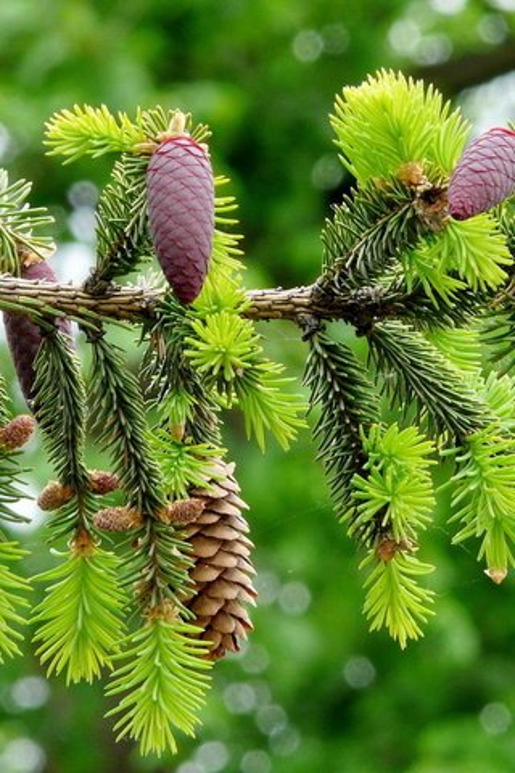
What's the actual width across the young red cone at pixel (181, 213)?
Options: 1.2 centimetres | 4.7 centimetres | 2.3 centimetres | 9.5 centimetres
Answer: 2.3 centimetres
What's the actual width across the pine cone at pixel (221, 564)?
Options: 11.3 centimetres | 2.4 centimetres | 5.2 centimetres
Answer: 2.4 centimetres
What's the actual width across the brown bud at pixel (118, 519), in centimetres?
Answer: 0.9 centimetres
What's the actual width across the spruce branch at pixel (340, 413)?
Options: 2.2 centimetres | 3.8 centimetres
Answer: 2.2 centimetres
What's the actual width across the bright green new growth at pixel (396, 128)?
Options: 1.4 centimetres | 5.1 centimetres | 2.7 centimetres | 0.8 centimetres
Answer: 5.1 centimetres
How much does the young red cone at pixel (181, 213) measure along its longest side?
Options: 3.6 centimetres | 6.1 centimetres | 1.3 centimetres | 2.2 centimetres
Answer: 6.1 centimetres
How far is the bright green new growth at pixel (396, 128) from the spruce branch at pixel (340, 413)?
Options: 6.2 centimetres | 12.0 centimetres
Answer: 12.0 centimetres
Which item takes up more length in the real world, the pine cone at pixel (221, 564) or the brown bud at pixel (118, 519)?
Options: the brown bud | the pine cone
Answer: the pine cone
